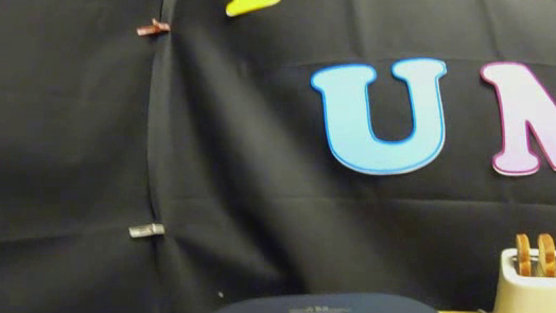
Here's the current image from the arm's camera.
Query: Say the depth of point 491,51.
Result: Approximately 698 mm
Query: How much distance lies between point 397,50 and point 491,51, point to point?
Result: Approximately 245 mm
Query: As seen in the photo, which lies farther from the camera: point 548,157 or point 213,233?
Result: Point 213,233
Query: Range to point 388,256?
Result: Approximately 738 mm
Query: Identify the one closer to the camera: point 35,274 or point 397,50.
Result: Point 35,274
Query: Tell me how far it is between point 213,233 and point 388,256.
Result: Approximately 473 mm
